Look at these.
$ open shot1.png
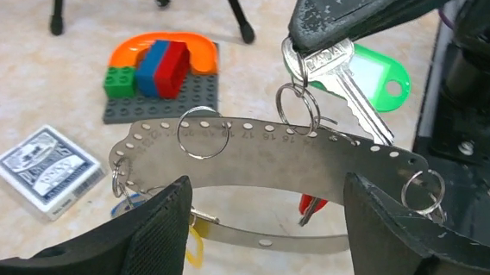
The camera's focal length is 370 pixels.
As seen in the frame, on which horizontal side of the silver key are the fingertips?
left

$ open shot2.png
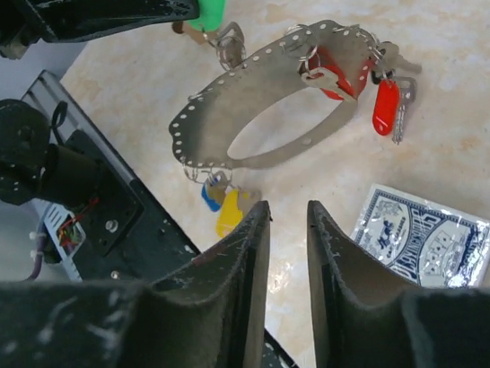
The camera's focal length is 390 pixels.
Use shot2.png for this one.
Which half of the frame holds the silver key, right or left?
right

